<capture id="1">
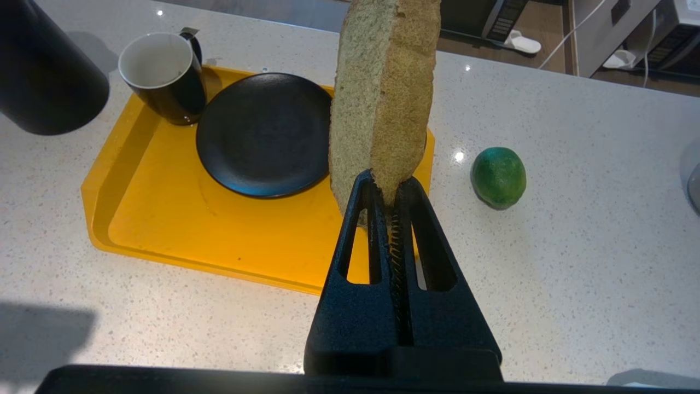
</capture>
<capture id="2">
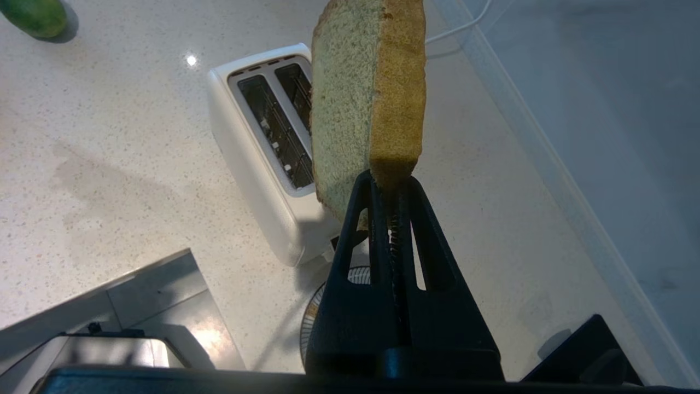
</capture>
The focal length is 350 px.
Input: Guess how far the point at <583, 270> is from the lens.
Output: 25.2 inches
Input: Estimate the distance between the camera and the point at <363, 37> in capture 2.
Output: 4.4 inches
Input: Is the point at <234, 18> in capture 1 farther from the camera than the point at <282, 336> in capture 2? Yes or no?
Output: Yes
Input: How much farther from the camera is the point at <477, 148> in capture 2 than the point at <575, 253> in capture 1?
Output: 7.5 inches
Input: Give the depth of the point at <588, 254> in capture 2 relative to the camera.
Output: 25.7 inches
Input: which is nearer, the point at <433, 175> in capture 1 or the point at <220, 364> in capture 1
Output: The point at <220, 364> in capture 1
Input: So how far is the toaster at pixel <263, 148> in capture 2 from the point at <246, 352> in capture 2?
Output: 10.6 inches
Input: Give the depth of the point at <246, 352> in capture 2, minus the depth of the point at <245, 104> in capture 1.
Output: -2.8 inches
